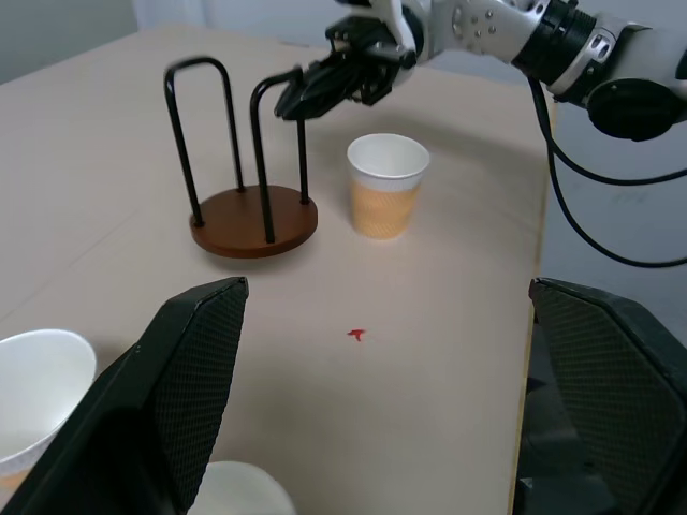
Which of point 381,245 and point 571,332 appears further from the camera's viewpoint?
point 381,245

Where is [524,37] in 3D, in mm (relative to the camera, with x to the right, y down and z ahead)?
(143, -177, 332)

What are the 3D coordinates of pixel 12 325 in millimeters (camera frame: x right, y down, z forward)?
(-265, 53, 334)

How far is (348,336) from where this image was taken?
1.079 feet

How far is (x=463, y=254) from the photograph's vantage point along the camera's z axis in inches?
15.64

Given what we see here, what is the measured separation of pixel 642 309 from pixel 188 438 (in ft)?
0.27

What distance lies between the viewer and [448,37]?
1.162 ft

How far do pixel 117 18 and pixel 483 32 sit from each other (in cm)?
84.9

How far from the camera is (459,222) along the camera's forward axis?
0.43 meters

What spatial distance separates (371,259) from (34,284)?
0.971 feet

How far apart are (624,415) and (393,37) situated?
31.4 cm

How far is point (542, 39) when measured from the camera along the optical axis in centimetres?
32.9

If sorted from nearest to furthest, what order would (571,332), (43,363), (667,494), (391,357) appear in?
(667,494)
(571,332)
(43,363)
(391,357)

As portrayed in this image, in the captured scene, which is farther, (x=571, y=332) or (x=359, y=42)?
(x=359, y=42)

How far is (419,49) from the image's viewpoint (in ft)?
1.15

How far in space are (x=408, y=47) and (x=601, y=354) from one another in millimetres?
301

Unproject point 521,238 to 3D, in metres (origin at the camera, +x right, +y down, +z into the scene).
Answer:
(0.174, -0.020, 0.415)

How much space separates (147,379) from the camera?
61 mm

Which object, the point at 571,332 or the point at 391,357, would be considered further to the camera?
the point at 391,357

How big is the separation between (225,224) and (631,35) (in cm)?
34.8

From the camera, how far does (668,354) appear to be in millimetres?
65

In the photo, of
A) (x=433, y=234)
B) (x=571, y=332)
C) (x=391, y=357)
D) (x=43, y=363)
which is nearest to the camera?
(x=571, y=332)

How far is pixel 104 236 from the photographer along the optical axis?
40.4cm
